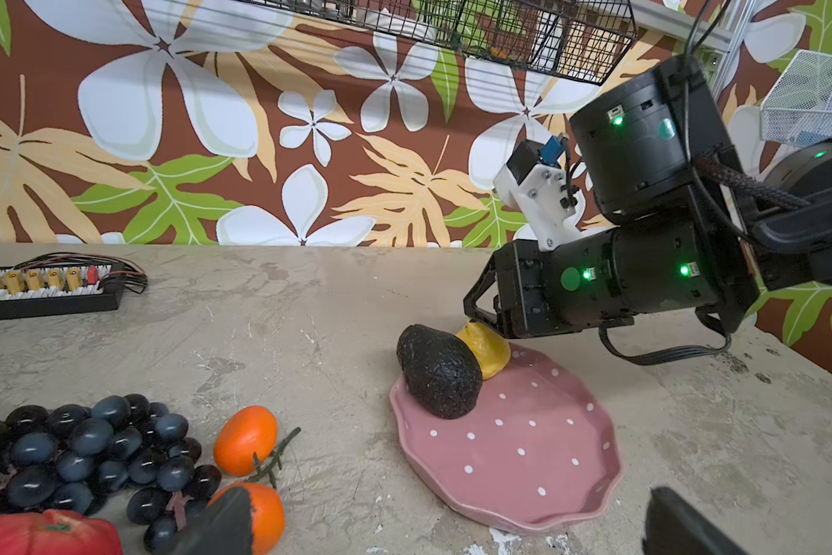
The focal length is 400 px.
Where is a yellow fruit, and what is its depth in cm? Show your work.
Pixel: (496, 353)
Endpoints: (471, 322), (501, 369)
Size in the image = sqrt((501 - 471)**2 + (369 - 322)**2) = 56 px
Physical size ~ 5.0 cm
Depth = focal length * physical size / size in the image = 400 * 5.0 / 56 = 35.7 cm
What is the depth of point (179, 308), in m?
0.412
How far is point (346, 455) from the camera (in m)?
0.302
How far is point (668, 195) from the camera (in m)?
0.211
